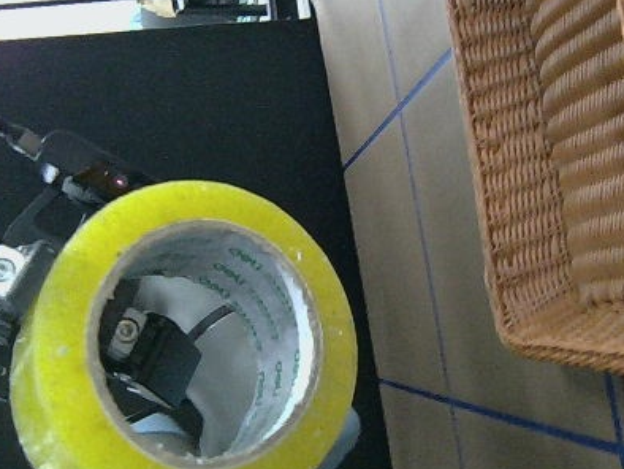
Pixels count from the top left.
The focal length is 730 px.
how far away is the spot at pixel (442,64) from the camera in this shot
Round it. 82 centimeters
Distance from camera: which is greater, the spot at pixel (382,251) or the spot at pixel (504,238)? the spot at pixel (382,251)
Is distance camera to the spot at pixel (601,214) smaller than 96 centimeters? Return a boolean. true
